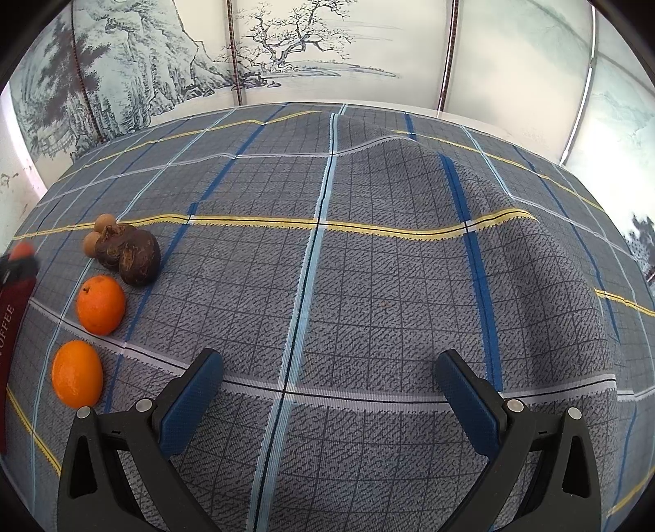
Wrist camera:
Operator: depth from camera for pixel (448, 201)
Robot: 0.161 meters
Operator: How much farther from the viewer is pixel (223, 145) than pixel (237, 458)?
Robot: 0.180 meters
Operator: How much distance lies between pixel (132, 143) and pixel (448, 201), point to point?
Robot: 0.559 meters
Operator: What's the distance between pixel (498, 161) and pixel (223, 145)?
Robot: 0.360 meters
Operator: Between pixel (132, 143) and pixel (498, 161), which is further from where the shot was taken?
Robot: Pixel (132, 143)
Operator: Find the difference in distance from the camera, pixel (434, 164) versus pixel (188, 264).
Robot: 0.029 meters
